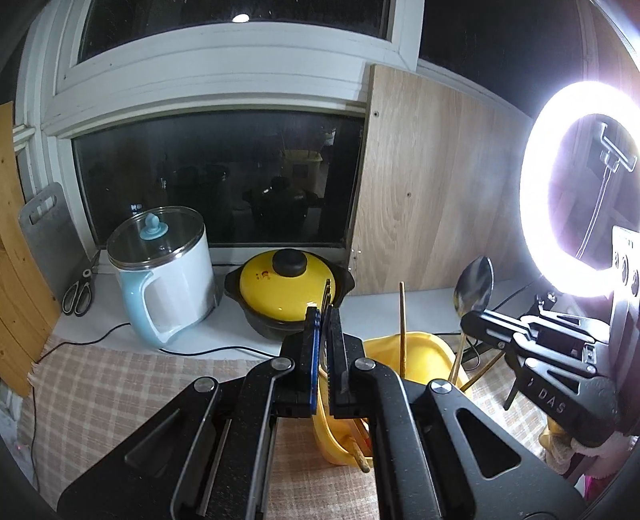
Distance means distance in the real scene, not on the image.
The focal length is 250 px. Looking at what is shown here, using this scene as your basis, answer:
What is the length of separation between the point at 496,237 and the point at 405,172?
1.027 feet

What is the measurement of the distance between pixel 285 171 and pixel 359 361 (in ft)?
1.322

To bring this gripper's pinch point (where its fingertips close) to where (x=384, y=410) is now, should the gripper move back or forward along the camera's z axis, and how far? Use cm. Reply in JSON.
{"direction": "back", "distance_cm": 7.5}

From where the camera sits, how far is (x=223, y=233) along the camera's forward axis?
18.49 inches

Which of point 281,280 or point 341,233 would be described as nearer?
point 281,280

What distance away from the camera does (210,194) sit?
0.422 metres

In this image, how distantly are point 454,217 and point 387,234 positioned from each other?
0.489 feet

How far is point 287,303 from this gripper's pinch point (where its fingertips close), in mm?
192

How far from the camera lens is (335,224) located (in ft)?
1.651

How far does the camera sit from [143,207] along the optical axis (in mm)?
401

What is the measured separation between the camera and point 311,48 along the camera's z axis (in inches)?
10.36

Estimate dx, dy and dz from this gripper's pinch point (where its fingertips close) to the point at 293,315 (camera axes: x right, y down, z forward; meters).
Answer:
(-0.035, 0.044, 0.180)

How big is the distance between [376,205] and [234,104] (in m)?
0.278

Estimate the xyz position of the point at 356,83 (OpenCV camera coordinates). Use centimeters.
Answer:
(5.3, -25.6, 30.3)

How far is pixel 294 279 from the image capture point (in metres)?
0.334

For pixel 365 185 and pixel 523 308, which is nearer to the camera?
pixel 365 185

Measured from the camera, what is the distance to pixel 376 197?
38.2cm

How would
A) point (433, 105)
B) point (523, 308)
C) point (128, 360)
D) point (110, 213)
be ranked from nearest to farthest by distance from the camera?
point (128, 360), point (433, 105), point (110, 213), point (523, 308)

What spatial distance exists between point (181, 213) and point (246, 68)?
0.812ft

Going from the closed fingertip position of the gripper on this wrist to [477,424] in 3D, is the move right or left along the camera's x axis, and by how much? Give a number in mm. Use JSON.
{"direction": "right", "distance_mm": 45}

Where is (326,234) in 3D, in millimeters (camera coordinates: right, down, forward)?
(13, -40, 512)

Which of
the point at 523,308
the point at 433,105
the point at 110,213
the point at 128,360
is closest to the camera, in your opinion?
the point at 128,360

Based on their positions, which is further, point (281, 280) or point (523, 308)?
point (523, 308)

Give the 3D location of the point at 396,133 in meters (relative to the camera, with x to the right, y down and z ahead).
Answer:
(0.116, -0.185, 0.333)

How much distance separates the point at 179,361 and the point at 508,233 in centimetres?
72.4

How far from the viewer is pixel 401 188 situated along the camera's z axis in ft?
1.250

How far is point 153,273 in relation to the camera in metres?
0.256
